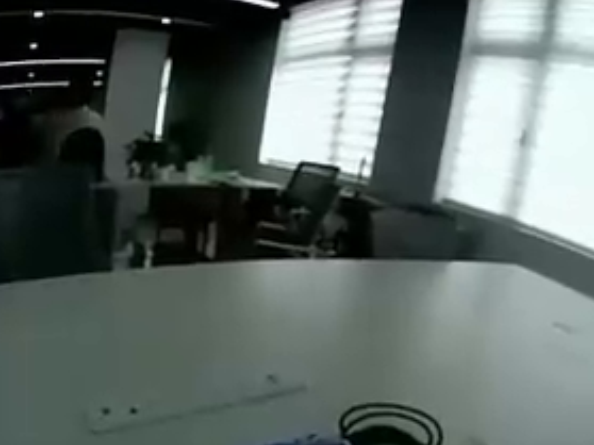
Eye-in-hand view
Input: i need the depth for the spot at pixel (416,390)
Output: Roughly 56.9 cm.
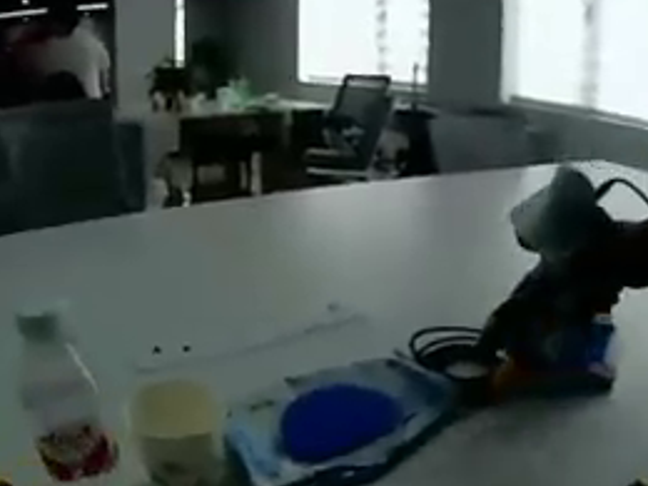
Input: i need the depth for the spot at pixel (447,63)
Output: Roughly 324.1 cm.
